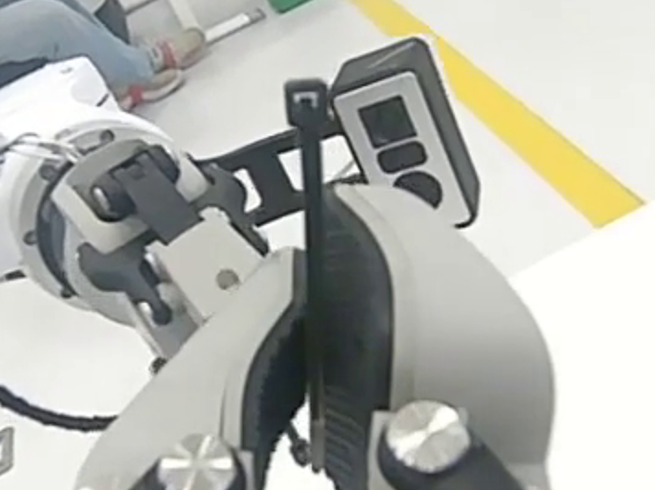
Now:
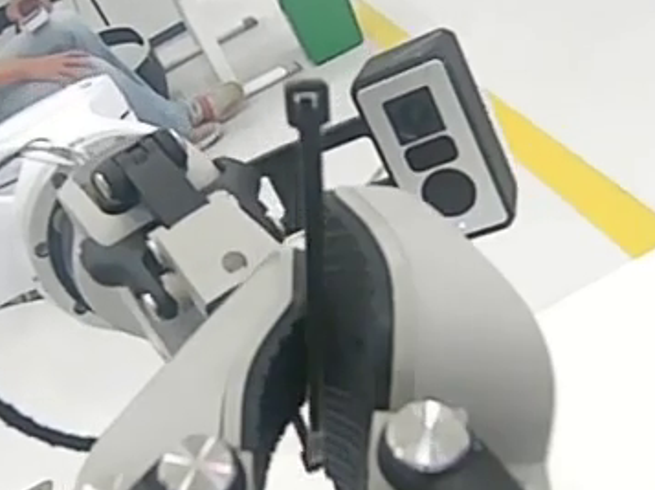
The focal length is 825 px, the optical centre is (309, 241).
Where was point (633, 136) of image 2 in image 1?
[590, 96]
